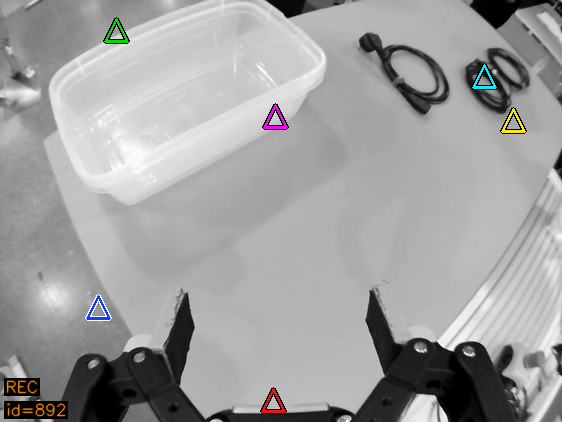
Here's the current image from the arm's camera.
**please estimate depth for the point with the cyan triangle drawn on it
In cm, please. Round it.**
60

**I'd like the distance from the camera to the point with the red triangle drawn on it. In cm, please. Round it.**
34

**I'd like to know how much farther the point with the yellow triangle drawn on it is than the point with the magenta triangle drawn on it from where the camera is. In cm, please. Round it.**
15

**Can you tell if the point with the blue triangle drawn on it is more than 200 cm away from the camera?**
no

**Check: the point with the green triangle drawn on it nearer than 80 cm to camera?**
no

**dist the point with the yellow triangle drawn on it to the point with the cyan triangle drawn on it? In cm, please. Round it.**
13

